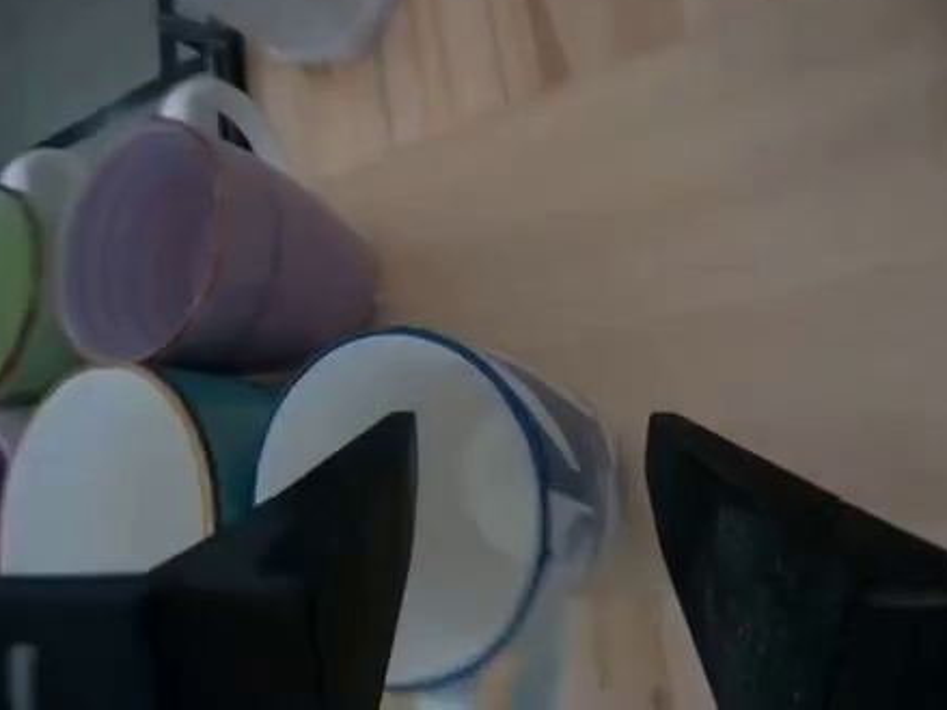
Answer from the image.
For a person standing where the camera is and facing the same way, which hand, left or right, is farther from the teal mug at (134, 460)? Right
To shove the teal mug at (134, 460) toward the middle of the image, which side of it do you press on, left or right? Left
Suppose the blue-patterned white mug at (516, 462) and the lilac mug at (214, 268) trade spots. Would the blue-patterned white mug at (516, 462) then be the one farther right in the image? No
If a grasp were aimed at the exact centre of this view, on which side of the lilac mug at (214, 268) would the gripper close, right or left? Right
